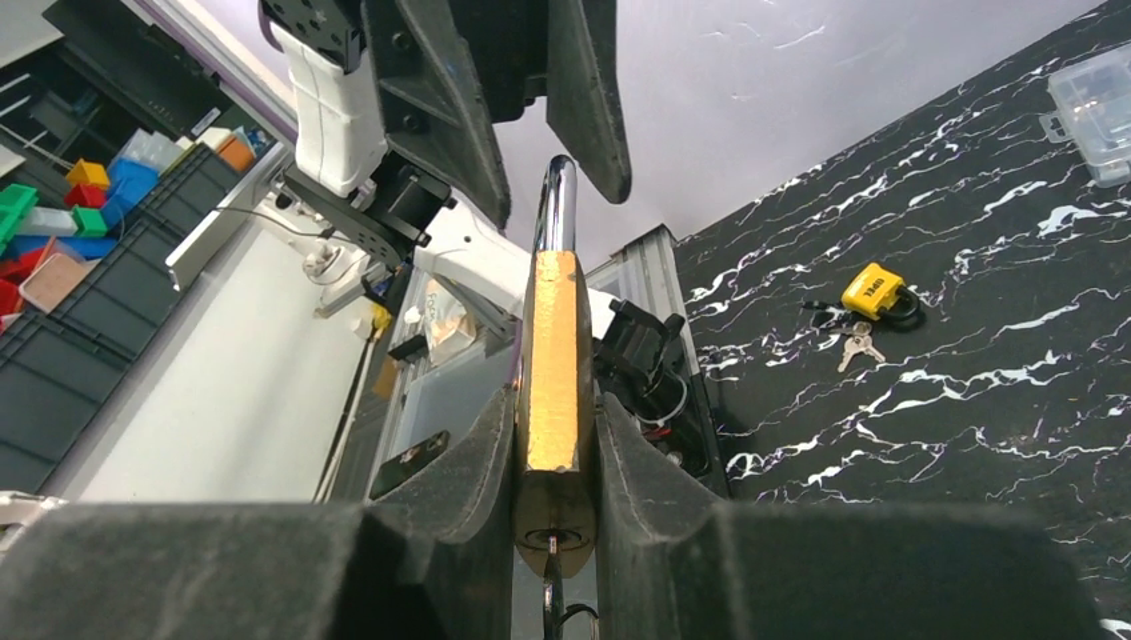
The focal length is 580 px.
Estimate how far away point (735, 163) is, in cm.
79.3
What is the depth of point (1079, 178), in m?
0.520
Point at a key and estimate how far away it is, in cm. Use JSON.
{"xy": [854, 347], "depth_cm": 55.4}
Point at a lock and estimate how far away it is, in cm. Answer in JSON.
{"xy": [878, 296], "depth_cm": 54.4}
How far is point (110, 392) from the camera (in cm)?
194.6
